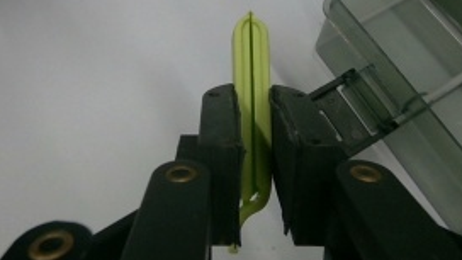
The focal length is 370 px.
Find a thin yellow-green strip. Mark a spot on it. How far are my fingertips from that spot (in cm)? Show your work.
Where the fingertips would meet: at (251, 116), depth ≈ 11.2 cm
Thin yellow-green strip: at (252, 87), depth ≈ 8.9 cm
Forward = object depth − fingertip depth = 8.9 − 11.2 = -2.3 cm
Right of the fingertips ≈ -0.2 cm
Down from the fingertips ≈ -0.8 cm
Distance = √(forward² + right² + down²) = √((-2.3)² + (-0.2)² + (-0.8)²) = 2.4 cm
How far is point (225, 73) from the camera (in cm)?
16.6
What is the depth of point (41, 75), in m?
0.168
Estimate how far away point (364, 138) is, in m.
0.129
